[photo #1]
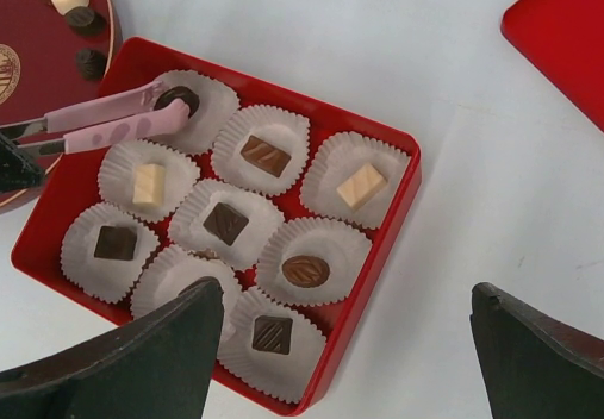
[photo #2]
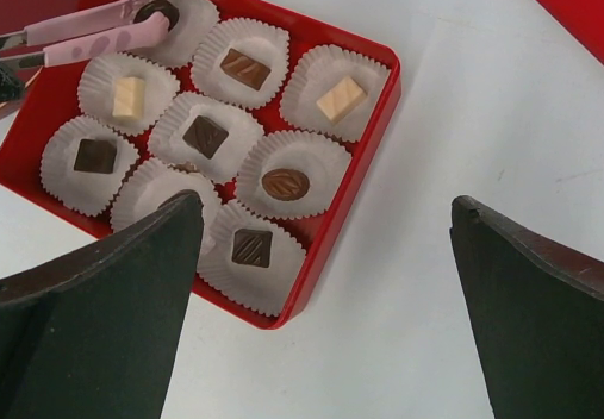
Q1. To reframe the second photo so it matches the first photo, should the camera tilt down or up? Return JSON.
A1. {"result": "up"}

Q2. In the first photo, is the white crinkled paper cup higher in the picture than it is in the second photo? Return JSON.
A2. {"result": "no"}

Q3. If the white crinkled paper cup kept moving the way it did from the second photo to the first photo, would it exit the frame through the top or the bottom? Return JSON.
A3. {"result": "the bottom"}

